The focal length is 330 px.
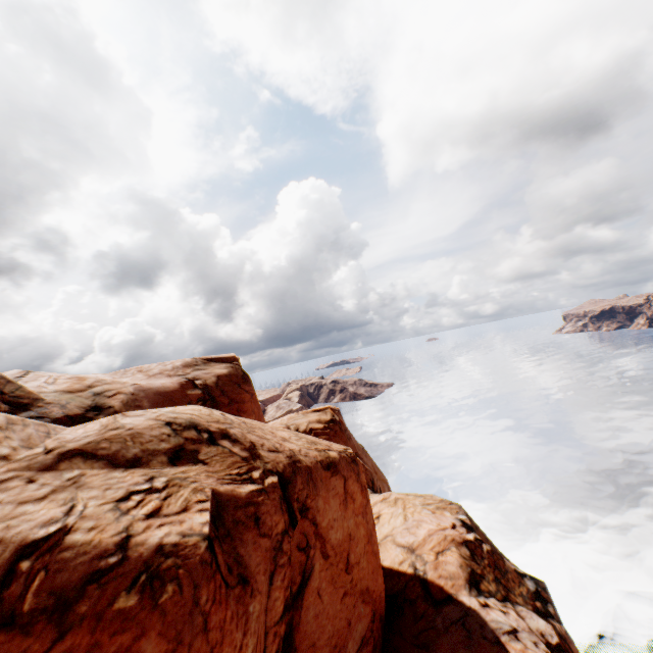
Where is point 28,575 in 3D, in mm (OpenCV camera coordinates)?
(-5438, 4546, 5949)

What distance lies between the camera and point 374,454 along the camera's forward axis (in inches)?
2906

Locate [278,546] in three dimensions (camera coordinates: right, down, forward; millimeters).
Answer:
(-1426, 6471, 9609)

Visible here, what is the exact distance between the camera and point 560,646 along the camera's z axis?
540 inches

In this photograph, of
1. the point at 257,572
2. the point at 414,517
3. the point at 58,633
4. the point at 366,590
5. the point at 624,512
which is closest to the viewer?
the point at 58,633

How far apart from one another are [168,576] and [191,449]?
4592mm

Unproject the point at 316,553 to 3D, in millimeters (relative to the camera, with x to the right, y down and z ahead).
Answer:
(-358, 8376, 12047)

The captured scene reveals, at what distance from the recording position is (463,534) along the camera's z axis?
721 inches

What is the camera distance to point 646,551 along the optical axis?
3291 centimetres

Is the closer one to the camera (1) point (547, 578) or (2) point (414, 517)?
(2) point (414, 517)

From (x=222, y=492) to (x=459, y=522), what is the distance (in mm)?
16495

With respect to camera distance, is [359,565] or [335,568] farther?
[359,565]

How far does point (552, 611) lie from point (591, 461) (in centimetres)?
4754

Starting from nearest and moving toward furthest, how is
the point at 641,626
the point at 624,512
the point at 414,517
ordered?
the point at 414,517
the point at 641,626
the point at 624,512

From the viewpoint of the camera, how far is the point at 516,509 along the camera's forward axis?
4381cm

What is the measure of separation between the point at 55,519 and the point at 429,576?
1686 centimetres

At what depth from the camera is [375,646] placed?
13664mm

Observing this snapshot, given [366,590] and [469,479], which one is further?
[469,479]

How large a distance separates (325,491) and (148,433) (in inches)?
292

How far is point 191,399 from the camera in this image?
684 inches

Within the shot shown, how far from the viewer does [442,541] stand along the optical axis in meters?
17.8

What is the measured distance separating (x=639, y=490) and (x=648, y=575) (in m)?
16.2

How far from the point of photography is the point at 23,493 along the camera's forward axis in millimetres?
7523
